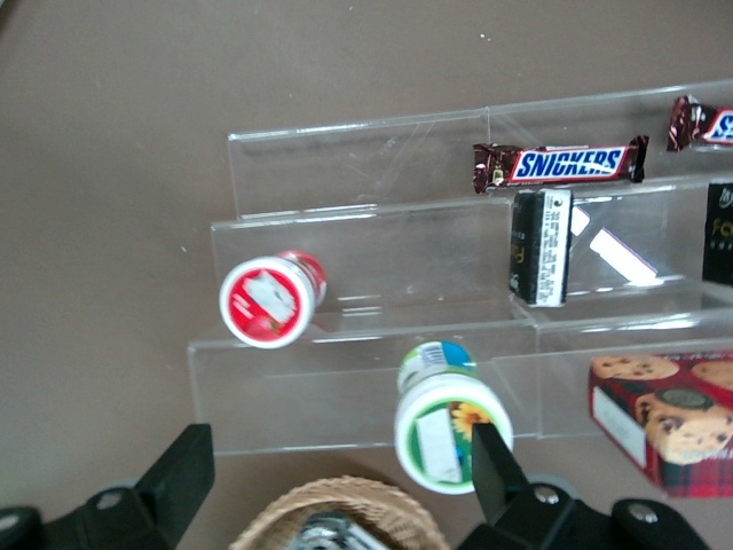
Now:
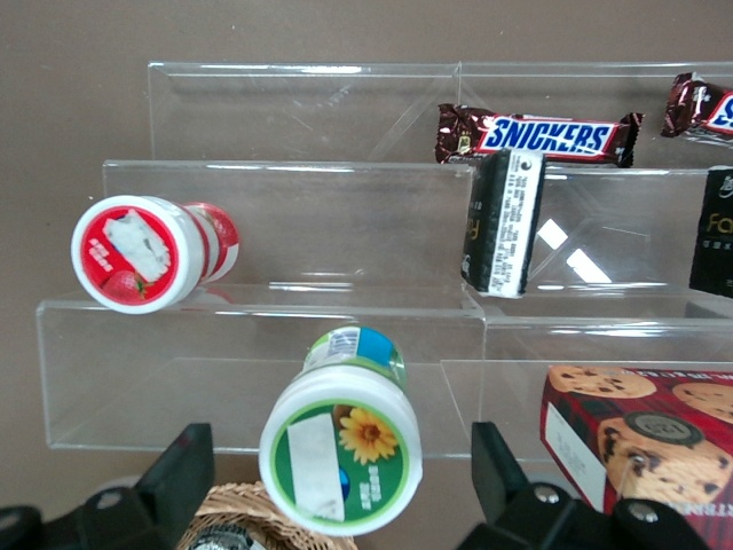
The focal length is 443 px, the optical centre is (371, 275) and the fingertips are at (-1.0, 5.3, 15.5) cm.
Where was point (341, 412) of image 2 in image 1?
[453, 406]
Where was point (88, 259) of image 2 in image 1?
[234, 310]
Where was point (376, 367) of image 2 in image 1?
[467, 372]
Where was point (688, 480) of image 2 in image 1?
[705, 434]
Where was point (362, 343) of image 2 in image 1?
[447, 354]
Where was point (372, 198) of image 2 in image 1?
[430, 233]
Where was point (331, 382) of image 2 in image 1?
[443, 386]
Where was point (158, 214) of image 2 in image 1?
[284, 272]
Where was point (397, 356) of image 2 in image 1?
[471, 361]
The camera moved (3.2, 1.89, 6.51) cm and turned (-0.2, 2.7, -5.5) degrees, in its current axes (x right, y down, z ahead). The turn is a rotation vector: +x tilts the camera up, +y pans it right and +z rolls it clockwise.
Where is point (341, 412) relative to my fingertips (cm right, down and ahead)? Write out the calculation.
Match in image 1: (453, 406)
Lens distortion: small
Corrected for the turn = (453, 406) rotated by (0.2, -2.7, 5.5) degrees = (419, 410)
Parallax in x = 419 - 341 = 78 px
Pixels from centre = 419 - 371 = 48 px
Depth = (focal length * move right - pixels from centre * move ahead) / parallax = (443 * 3.2 - 48 * 6.51) / 78 = (1417.6 - 312.48) / 78 = 1105.12 / 78 = 14.2 cm
Right of the camera = (x - centre x) * depth / focal length = (341 - 371) * 14.2 / 443 = -1.0 cm
Down from the camera = (y - centre y) * depth / focal length = (412 - 275) * 14.2 / 443 = 4.4 cm
From the fingertips = (right, down, depth) - fingertips = (-1.0, 4.4, 14.2) - (-1.0, 5.3, 15.5) = (0.0, -0.9, -1.3) cm
Would the fingertips close on that exact spot? maybe
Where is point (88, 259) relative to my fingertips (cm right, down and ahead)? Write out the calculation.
Match in image 1: (234, 310)
Lens distortion: small
Corrected for the turn = (234, 310) rotated by (0.2, -2.7, 5.5) degrees = (208, 294)
Parallax in x = 208 - 88 = 120 px
Pixels from centre = 208 - 371 = -163 px
Depth = (focal length * move right - pixels from centre * move ahead) / parallax = (443 * 3.2 - (-163) * 6.51) / 120 = (1417.6 - (-1061.13)) / 120 = 2478.73 / 120 = 20.7 cm
Right of the camera ~ -13.4 cm
Down from the camera ~ -0.8 cm
From the fingertips = (right, down, depth) - fingertips = (-13.4, -0.8, 20.7) - (-1.0, 5.3, 15.5) = (-12.4, -6.1, 5.2) cm
Would the fingertips close on that exact spot? no
